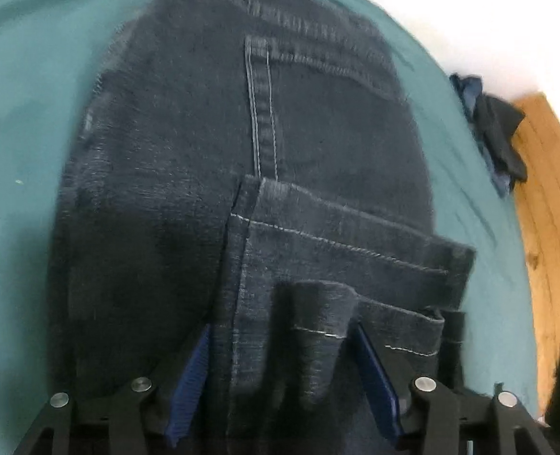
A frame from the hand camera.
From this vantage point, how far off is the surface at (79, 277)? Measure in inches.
3.6
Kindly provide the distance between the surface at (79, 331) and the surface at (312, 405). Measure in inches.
3.7
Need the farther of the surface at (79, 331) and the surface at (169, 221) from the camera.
surface at (169, 221)
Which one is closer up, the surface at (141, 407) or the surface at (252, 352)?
surface at (141, 407)
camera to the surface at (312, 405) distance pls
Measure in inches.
3.9
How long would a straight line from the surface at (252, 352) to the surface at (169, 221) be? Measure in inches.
2.4
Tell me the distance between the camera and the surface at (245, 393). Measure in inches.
3.8
